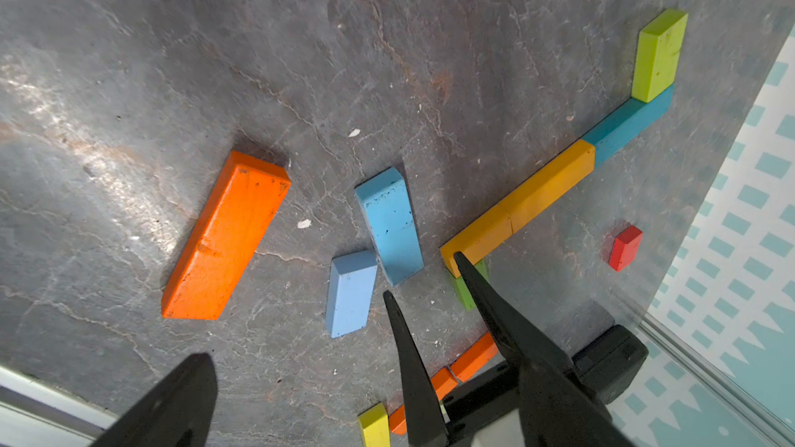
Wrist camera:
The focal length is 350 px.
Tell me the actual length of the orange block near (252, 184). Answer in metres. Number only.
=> 0.090
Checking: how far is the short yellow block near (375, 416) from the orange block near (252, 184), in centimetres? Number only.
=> 31.4
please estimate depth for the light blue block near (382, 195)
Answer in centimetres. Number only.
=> 20.7
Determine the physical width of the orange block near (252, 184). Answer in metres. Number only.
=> 0.031
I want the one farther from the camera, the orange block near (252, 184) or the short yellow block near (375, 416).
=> short yellow block
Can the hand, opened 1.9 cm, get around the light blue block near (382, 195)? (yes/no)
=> no
